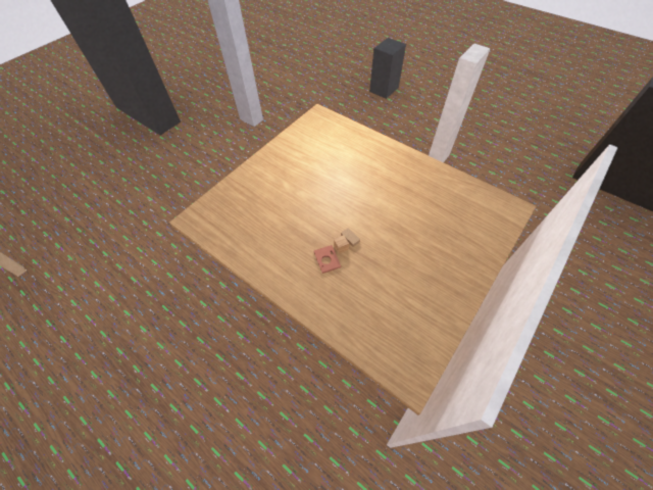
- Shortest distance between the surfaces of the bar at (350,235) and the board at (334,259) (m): 0.05 m
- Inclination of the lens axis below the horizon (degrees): 57°
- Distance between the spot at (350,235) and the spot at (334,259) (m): 0.11 m
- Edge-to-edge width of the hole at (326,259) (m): 0.03 m
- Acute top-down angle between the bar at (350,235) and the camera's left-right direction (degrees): 51°
